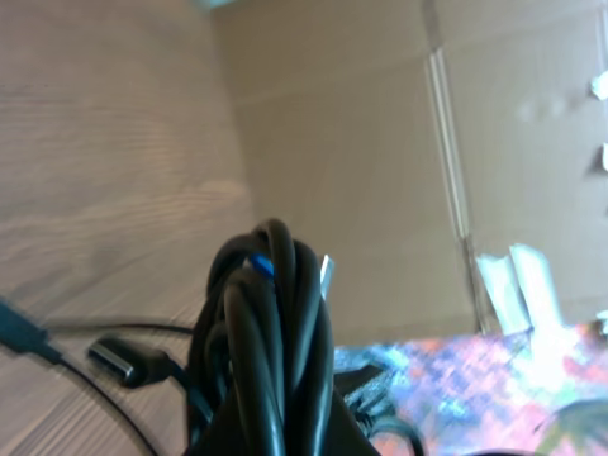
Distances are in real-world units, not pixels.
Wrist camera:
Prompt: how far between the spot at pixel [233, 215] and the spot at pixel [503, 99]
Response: 0.576 m

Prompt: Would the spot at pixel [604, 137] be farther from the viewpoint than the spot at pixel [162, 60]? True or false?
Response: true

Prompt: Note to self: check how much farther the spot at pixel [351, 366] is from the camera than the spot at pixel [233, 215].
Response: 0.163 m

